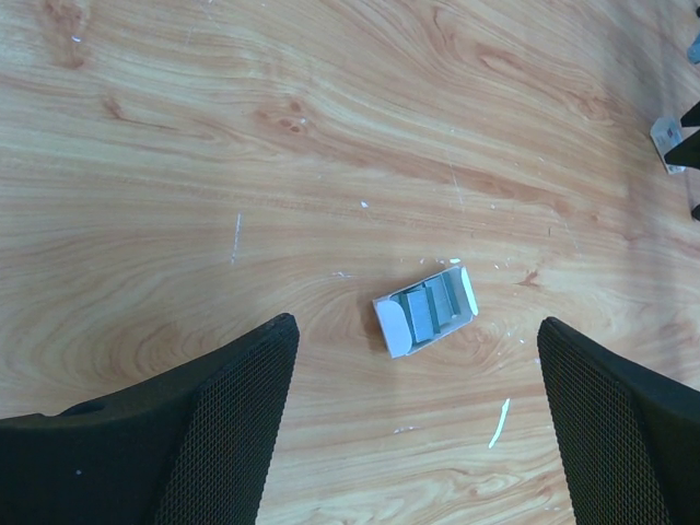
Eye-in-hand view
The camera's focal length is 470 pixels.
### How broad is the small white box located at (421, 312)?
roughly 0.032 m

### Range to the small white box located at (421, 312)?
roughly 0.249 m

